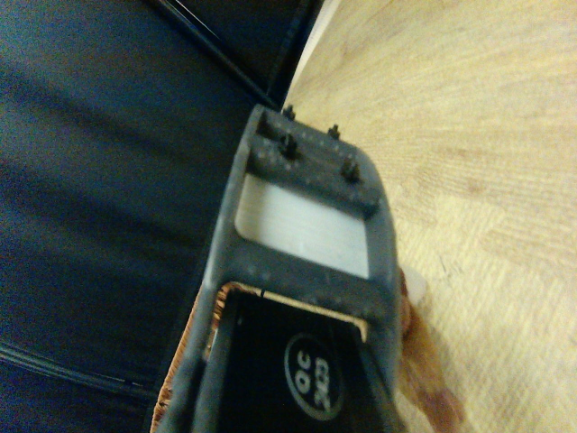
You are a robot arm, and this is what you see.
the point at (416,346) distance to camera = 0.13 m
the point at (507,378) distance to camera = 0.10 m
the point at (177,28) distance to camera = 0.58 m
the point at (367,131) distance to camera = 0.25 m
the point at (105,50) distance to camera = 0.55 m
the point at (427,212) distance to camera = 0.16 m
